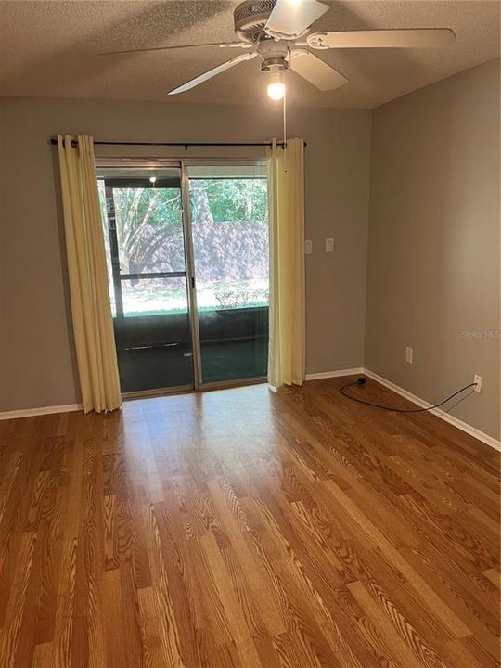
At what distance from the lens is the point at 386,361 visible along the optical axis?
425 cm

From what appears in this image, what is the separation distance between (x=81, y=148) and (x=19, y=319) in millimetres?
1402

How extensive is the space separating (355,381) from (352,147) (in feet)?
7.02

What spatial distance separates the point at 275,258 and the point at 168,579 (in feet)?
8.85

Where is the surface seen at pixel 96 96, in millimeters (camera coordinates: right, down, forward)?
(-1126, -1735, 3369)

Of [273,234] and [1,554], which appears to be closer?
[1,554]

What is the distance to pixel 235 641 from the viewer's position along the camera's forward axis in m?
1.73

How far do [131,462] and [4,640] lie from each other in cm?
132

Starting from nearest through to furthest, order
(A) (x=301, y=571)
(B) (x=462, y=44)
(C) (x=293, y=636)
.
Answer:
1. (C) (x=293, y=636)
2. (A) (x=301, y=571)
3. (B) (x=462, y=44)

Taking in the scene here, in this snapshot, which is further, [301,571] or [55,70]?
[55,70]

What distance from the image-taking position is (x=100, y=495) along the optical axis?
2.65 meters

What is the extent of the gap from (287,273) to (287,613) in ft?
9.08

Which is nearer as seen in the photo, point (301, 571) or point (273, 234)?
point (301, 571)

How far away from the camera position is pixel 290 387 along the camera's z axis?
429 cm

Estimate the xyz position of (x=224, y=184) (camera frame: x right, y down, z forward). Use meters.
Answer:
(-0.23, -1.31, 4.03)

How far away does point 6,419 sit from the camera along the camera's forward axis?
3.75 metres

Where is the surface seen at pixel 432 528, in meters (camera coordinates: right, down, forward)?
(0.91, 0.97, 2.31)

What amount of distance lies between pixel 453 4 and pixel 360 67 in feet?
2.99

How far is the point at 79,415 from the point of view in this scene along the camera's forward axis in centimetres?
382

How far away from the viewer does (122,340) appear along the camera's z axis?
4.09 metres

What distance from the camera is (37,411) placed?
3.84 m

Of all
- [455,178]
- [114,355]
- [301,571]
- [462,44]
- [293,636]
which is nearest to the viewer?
[293,636]

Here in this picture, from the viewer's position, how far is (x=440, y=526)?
2.32 m
